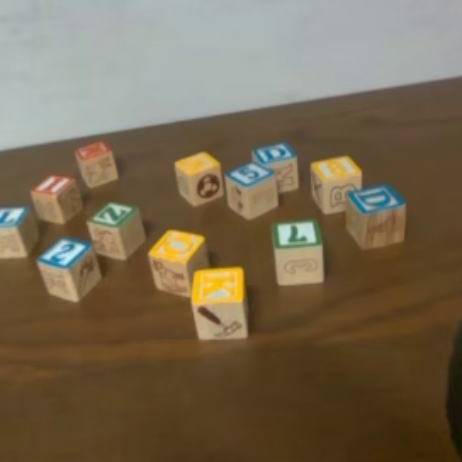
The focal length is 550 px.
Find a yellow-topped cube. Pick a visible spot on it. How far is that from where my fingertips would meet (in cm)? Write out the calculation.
Where the fingertips would meet: at (159, 410), depth ≈ 9.5 cm
Yellow-topped cube: at (179, 252), depth ≈ 36.3 cm
Ahead = object depth - fingertip depth = 36.3 - 9.5 = 26.8 cm
Right of the fingertips ≈ 1.2 cm
Down from the fingertips ≈ -0.5 cm
Distance = sqrt(ahead^2 + right^2 + down^2) = sqrt(26.8^2 + 1.2^2 + (-0.5)^2) = 26.8 cm
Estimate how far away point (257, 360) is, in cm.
31.4
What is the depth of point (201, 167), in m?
0.46
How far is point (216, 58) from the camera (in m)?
0.58
